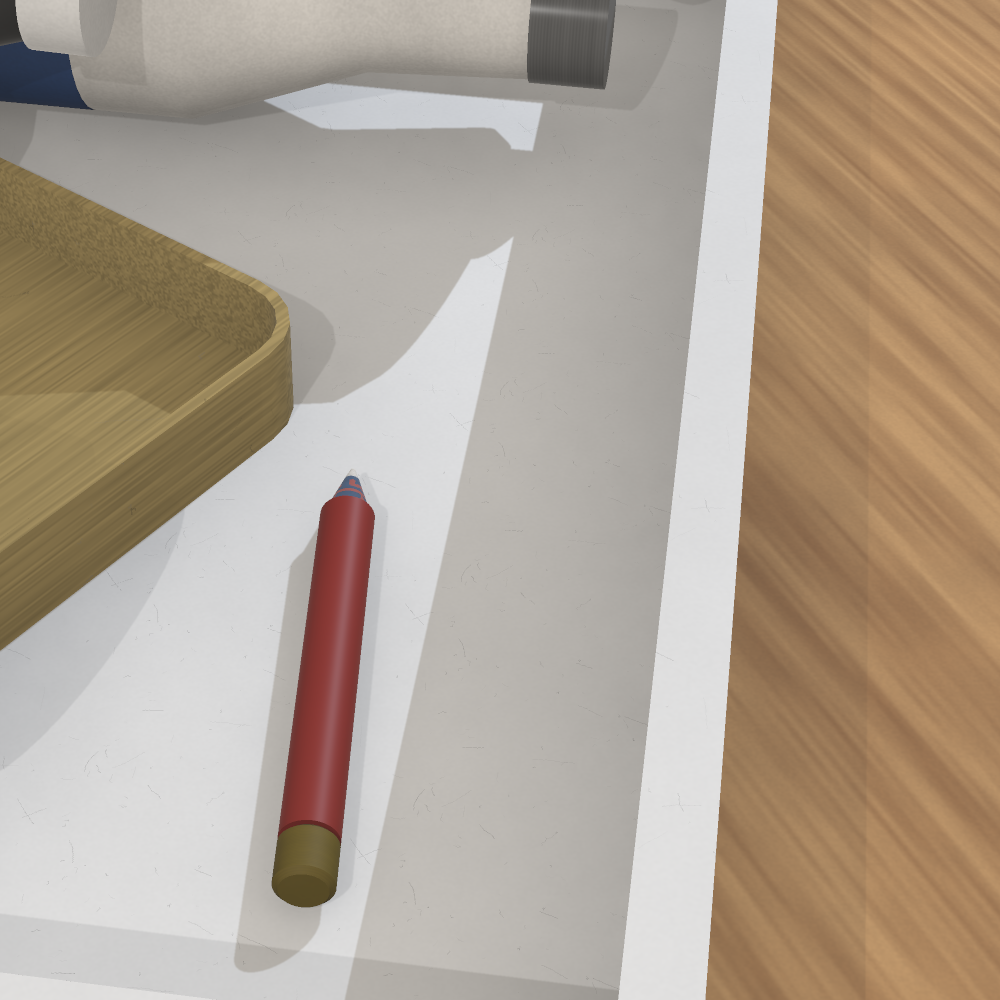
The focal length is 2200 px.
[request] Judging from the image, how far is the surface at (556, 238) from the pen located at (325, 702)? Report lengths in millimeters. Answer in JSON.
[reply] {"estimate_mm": 155}
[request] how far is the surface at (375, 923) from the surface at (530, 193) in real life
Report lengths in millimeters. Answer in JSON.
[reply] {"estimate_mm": 205}
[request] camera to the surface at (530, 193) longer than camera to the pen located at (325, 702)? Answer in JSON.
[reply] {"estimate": true}
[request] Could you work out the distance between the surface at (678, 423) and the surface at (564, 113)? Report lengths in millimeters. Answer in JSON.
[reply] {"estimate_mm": 116}
